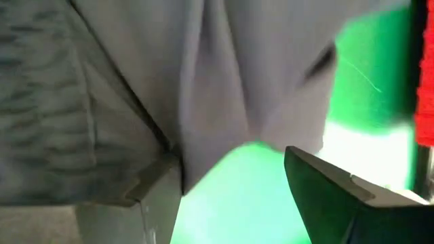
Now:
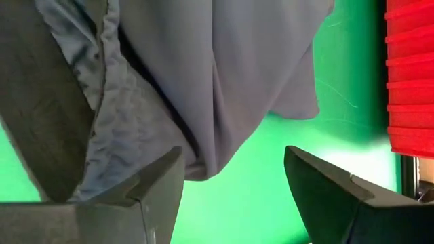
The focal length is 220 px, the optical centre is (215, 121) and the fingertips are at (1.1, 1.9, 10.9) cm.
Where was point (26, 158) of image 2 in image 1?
out of view
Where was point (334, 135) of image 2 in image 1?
[349, 125]
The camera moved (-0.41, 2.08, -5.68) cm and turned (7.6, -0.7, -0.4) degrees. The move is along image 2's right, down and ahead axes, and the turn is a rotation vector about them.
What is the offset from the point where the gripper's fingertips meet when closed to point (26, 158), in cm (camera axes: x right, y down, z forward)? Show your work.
In image 1: out of view, so can't triangulate
Depth by eye: about 14.0 cm
Right of the camera: about -12.3 cm
Down from the camera: about 2.4 cm
From the fingertips = (right, down, depth) - fingertips = (-12.3, 2.4, 14.0) - (1.1, 1.9, 10.9) = (-13.4, 0.5, 3.1) cm
Between the fingers? no
